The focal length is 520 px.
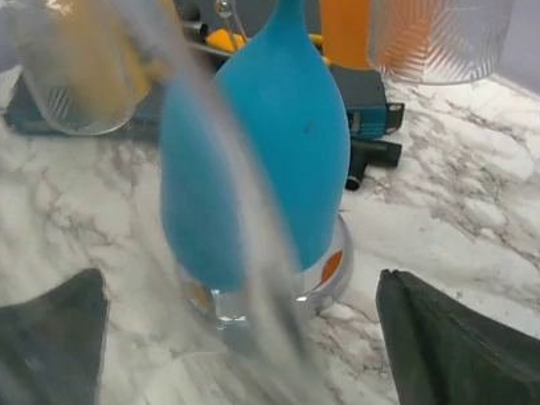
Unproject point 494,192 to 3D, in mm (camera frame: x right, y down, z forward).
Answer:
(222, -10, 516)

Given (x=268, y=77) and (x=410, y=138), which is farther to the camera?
(x=410, y=138)

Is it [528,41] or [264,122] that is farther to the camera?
[528,41]

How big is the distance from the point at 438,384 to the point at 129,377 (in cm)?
34.4

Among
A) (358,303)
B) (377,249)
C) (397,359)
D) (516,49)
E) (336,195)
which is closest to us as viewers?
(397,359)

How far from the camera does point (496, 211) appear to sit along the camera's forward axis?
0.50 metres

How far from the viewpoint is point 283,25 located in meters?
0.20

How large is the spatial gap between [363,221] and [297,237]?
0.28m

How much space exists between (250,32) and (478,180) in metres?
0.33

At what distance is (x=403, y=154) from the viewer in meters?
0.56

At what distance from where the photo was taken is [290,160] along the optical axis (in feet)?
0.69

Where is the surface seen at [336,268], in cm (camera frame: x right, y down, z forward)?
(5.9, 5.8, 45.7)

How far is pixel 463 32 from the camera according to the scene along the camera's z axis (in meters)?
0.24

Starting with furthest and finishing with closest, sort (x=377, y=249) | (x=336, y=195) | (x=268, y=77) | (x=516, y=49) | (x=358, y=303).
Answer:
(x=516, y=49), (x=377, y=249), (x=358, y=303), (x=336, y=195), (x=268, y=77)

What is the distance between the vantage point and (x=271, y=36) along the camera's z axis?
0.20 metres

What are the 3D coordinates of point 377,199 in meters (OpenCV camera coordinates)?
(0.107, -0.003, 0.521)

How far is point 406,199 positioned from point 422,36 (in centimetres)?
29.0

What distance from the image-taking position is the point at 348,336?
421mm

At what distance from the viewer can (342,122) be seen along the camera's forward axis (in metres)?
0.22

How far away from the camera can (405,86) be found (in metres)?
0.64

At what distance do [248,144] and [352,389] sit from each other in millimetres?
253

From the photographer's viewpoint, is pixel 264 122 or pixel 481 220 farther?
pixel 481 220
